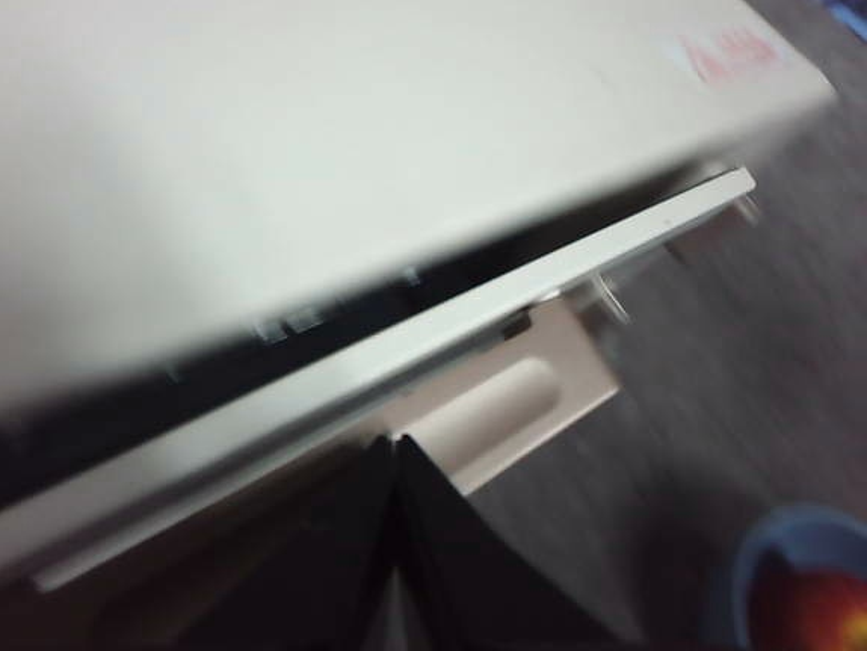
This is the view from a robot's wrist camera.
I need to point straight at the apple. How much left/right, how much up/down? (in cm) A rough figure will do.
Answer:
Right by 18 centimetres / down by 16 centimetres.
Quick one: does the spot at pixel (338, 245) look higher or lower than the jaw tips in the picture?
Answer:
Higher.
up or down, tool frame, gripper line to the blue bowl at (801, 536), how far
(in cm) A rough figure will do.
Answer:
Down by 15 centimetres.
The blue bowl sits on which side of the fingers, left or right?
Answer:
Right.
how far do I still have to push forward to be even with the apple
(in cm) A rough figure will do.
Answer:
12 centimetres.
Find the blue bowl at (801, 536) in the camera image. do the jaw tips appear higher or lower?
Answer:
Higher.
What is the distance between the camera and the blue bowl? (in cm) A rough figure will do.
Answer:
33 centimetres.
